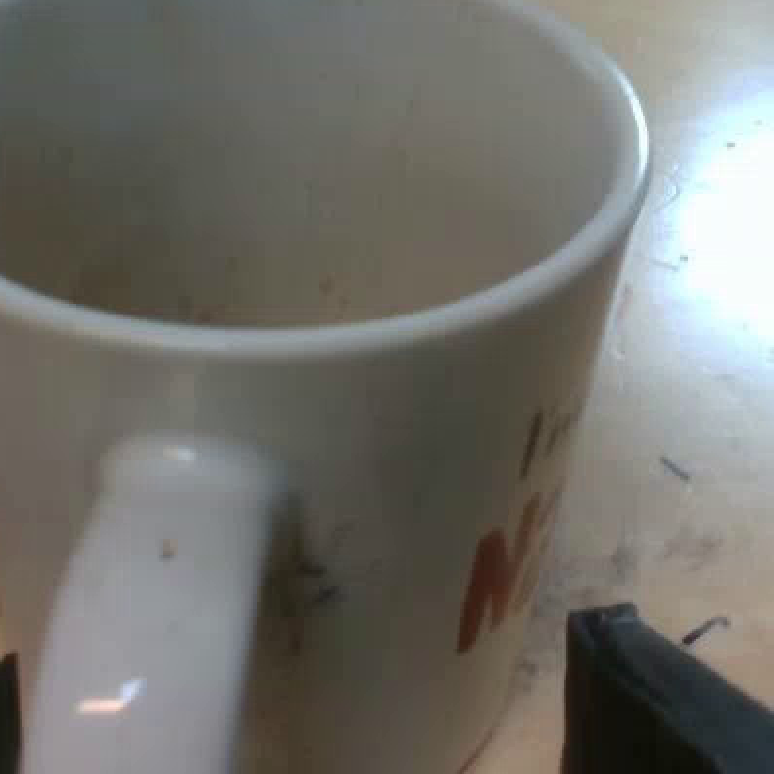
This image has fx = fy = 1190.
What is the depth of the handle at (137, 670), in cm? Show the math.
Actual size ≈ 1.7 cm
Edges: (38, 662), (247, 680)
Size in the image = √((247 − 38)² + (680 − 662)²) = 210 px
Depth = focal length × actual size ÷ size in the image = 1190 × 1.7 ÷ 210 = 9.6 cm
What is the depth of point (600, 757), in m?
0.11
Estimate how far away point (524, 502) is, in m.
0.13
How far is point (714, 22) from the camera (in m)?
0.36
